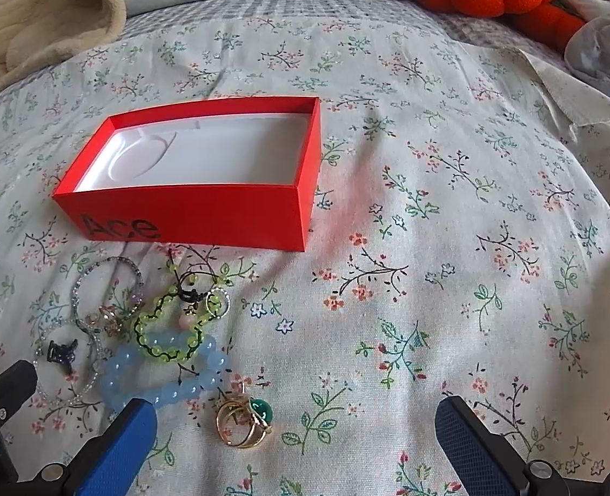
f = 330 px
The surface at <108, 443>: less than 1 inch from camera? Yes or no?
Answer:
No
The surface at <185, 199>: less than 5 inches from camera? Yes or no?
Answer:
No
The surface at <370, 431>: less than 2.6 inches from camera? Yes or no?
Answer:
No
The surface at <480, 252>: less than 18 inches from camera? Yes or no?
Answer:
Yes
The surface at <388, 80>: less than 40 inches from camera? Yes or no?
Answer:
Yes
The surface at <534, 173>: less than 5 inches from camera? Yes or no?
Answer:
No
